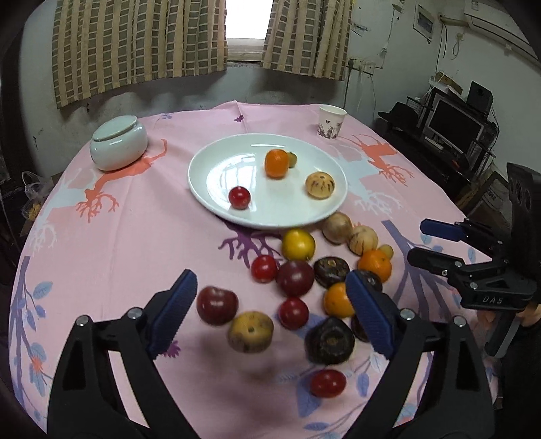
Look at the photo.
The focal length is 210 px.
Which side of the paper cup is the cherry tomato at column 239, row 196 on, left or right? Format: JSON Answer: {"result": "left"}
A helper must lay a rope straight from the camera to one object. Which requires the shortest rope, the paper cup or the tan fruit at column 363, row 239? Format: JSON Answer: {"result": "the tan fruit"}
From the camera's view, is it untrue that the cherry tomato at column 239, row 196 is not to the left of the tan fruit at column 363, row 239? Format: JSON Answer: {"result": "yes"}
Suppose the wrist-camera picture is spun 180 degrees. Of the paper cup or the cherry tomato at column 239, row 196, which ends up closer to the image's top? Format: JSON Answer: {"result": "the cherry tomato"}
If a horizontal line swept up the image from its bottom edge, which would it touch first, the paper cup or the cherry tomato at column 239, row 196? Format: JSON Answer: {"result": "the cherry tomato"}
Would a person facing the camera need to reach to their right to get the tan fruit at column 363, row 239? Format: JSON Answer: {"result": "no"}
